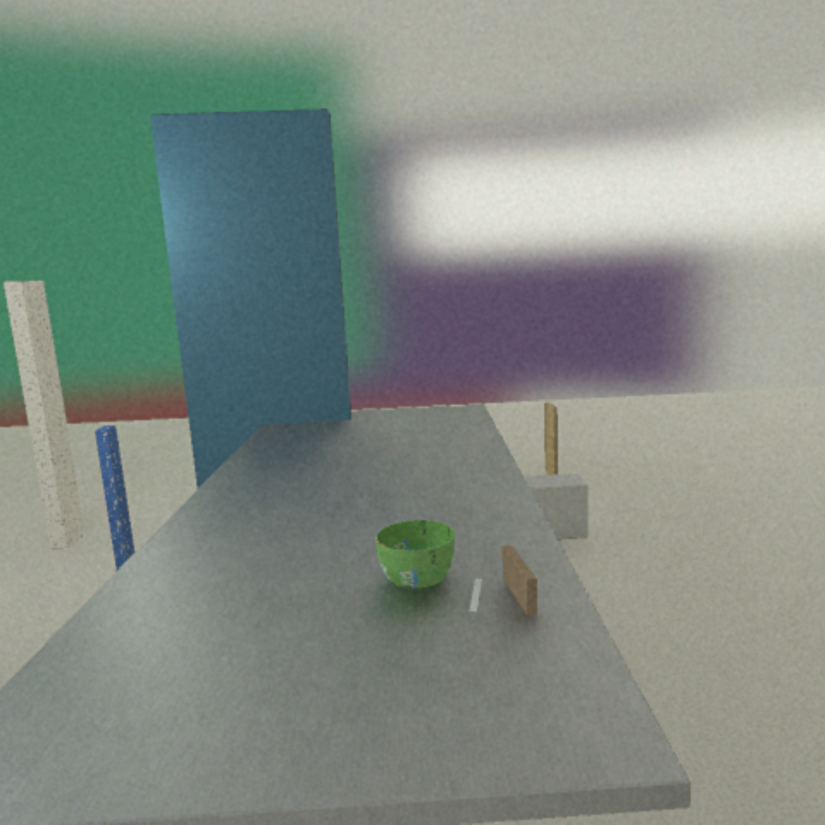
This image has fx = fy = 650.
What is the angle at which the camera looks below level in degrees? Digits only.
12
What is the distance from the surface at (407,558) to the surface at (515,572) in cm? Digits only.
15.5
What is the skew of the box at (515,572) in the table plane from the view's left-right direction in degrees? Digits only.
81
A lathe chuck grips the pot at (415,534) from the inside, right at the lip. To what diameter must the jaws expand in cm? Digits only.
11.6
